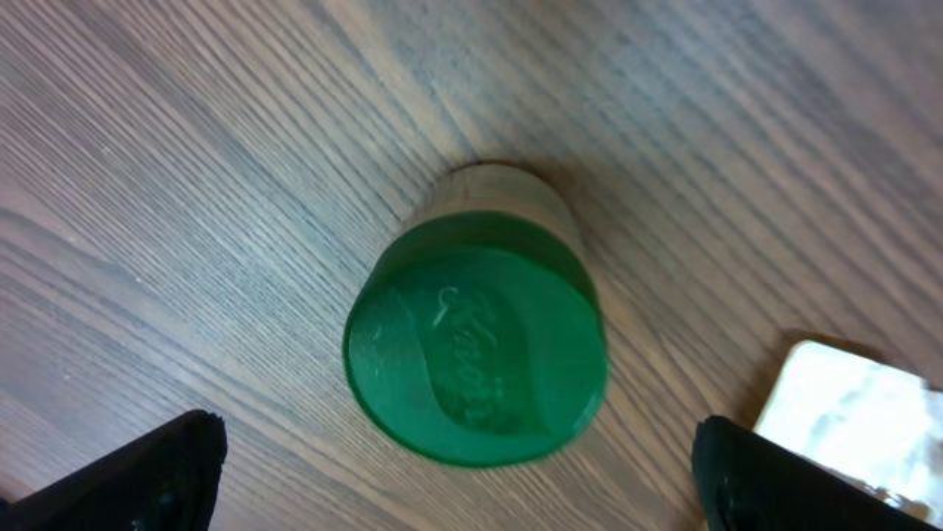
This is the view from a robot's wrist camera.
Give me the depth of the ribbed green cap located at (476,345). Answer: 11.2 cm
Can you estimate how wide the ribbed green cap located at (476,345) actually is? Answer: 6.1 cm
